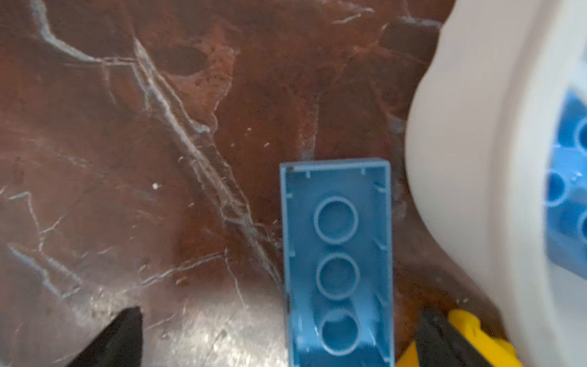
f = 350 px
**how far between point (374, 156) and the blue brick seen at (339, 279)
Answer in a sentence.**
The 3D distance between point (374, 156) and the blue brick seen at (339, 279) comes to 37 mm.

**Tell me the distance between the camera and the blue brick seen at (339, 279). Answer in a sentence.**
The blue brick seen at (339, 279) has a depth from the camera of 109 mm.

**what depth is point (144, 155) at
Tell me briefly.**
Point (144, 155) has a depth from the camera of 106 mm.

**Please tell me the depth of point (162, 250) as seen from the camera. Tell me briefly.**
Point (162, 250) lies at roughly 113 mm from the camera.

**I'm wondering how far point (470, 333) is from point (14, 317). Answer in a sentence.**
Taking depth into account, point (14, 317) and point (470, 333) are 142 mm apart.

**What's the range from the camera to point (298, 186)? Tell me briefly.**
Measured from the camera, point (298, 186) is 101 mm away.

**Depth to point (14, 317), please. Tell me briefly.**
The z-distance from the camera to point (14, 317) is 112 mm.

